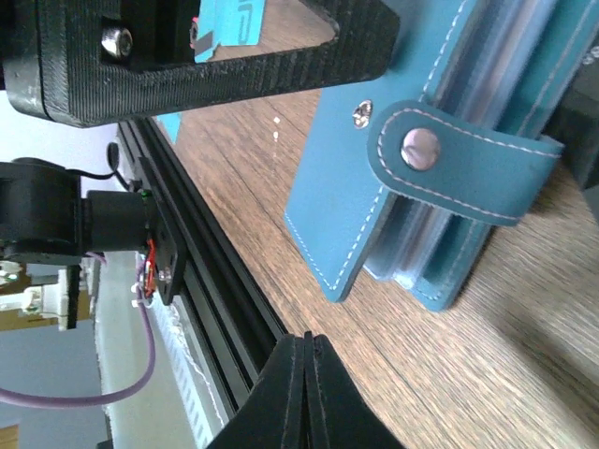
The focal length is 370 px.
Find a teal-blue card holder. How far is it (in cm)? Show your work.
Position in the image: (354, 182)
Opposite edges: (319, 107), (547, 175)
Span in the image = sqrt((547 - 319)^2 + (175 - 107)^2) = 238 px
Actual span: about 7.4 cm
Distance = focal length * actual span / span in the image = 370 * 7.4 / 238 = 11.5 cm
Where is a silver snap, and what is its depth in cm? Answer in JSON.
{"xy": [421, 150], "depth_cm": 8.4}
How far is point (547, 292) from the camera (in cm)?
9.6
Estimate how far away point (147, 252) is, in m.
0.38
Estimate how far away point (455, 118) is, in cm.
8.3
